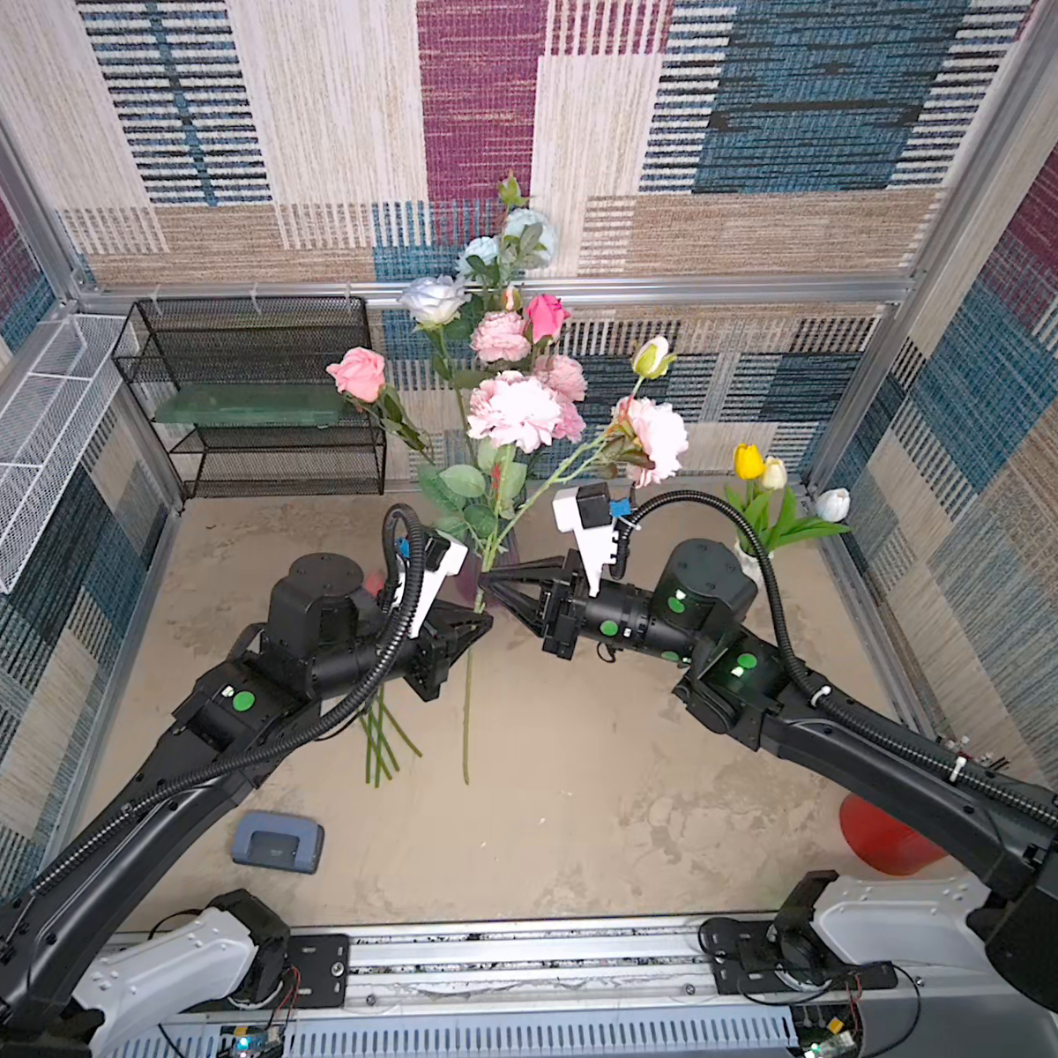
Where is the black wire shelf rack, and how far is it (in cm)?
(245, 390), 108.9 cm
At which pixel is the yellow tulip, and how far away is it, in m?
(748, 464), 0.833 m
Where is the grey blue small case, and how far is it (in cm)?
(282, 841), 82.2 cm
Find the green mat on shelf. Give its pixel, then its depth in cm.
(206, 403), 99.5 cm
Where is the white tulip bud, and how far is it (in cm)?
(834, 503), 78.3 cm
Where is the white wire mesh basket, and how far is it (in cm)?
(40, 426), 83.2 cm
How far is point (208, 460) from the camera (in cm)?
118.4
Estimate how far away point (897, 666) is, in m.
1.046
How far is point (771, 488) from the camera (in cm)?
83.4
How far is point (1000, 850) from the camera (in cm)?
42.5
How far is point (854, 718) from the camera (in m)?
0.502
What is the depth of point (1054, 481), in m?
0.761
